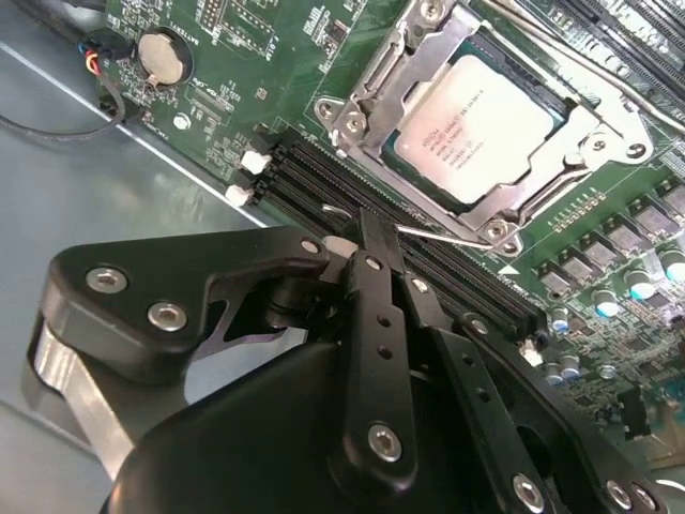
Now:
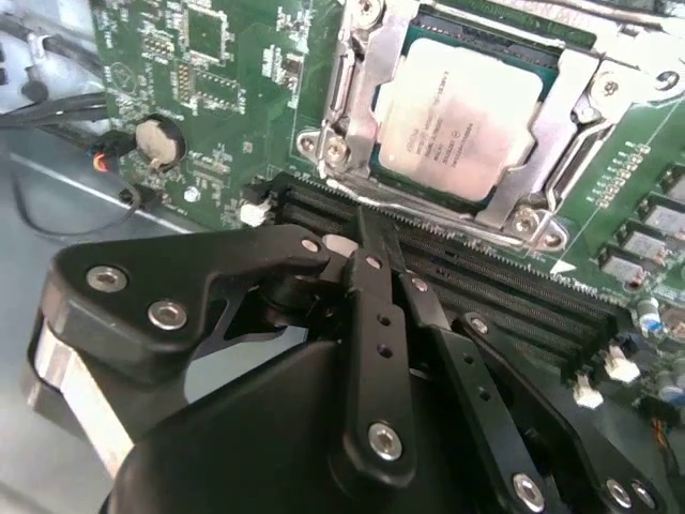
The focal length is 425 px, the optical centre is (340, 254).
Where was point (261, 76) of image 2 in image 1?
[301, 31]
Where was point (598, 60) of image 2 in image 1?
[599, 121]
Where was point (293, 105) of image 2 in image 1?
[324, 69]
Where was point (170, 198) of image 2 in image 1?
[153, 118]
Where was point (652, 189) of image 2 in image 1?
[595, 227]
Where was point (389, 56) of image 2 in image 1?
[436, 59]
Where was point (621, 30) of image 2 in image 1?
[624, 104]
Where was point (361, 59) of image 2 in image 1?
[409, 53]
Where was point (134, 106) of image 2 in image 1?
[142, 11]
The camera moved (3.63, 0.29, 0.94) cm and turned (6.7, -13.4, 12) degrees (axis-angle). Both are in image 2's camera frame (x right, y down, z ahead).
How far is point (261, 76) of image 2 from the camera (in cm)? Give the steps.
Match in image 1: (301, 31)
Lens distortion: small
Without the rotation = (301, 31) rotated by (-6.7, 13.4, -12) degrees = (362, 94)
Disparity in x = 362 − 261 = 101 px
Pixels from centre = 362 − 340 = 22 px
Depth = (focal length × move right − pixels from centre × move ahead) ÷ disparity = (425 × 3.63 − 22 × 0.94) ÷ 101 = (1542.75 − 20.68) ÷ 101 = 1522.07 ÷ 101 = 15.1 cm
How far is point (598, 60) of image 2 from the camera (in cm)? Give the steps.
Match in image 1: (599, 121)
Lens distortion: small
Without the rotation = (599, 121) rotated by (-6.7, 13.4, -12) degrees = (709, 86)
Disparity in x = 709 − 598 = 111 px
Pixels from centre = 709 − 340 = 369 px
Depth = (focal length × move right − pixels from centre × move ahead) ÷ disparity = (425 × 3.63 − 369 × 0.94) ÷ 111 = (1542.75 − 346.86) ÷ 111 = 1195.89 ÷ 111 = 10.8 cm
